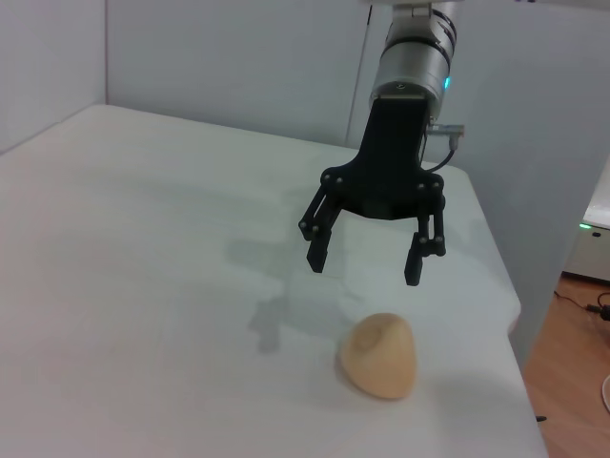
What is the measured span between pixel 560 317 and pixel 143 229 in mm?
1469

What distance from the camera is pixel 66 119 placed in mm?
802

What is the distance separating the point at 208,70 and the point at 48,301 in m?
0.515

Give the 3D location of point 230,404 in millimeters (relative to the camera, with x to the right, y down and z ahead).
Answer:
(-46, 116, 391)

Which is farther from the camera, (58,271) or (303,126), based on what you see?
(303,126)

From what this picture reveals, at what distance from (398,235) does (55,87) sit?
0.475m

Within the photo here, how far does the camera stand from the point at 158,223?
59.4cm

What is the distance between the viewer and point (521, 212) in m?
0.946

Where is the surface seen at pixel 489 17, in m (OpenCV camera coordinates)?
(0.265, -0.297, 0.814)

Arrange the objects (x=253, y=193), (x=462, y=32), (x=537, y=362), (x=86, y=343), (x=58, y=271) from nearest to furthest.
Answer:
(x=86, y=343)
(x=58, y=271)
(x=253, y=193)
(x=462, y=32)
(x=537, y=362)

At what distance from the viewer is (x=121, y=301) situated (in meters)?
0.472

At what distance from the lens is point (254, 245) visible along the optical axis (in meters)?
0.586

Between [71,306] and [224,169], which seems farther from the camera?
[224,169]

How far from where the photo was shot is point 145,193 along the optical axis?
0.649m

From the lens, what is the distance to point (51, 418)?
0.358m

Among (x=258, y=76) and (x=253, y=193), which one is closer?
(x=253, y=193)

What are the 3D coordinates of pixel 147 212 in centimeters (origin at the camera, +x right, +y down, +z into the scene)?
(-15.9, -2.0, 61.1)

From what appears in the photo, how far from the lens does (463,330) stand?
51.2 cm

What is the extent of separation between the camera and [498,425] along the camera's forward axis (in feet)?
1.358

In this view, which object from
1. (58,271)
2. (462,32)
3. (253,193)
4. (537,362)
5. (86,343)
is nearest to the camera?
(86,343)

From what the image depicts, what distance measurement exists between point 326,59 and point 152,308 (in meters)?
0.527

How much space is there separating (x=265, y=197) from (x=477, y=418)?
1.193 feet

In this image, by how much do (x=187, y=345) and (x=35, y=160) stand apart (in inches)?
14.48
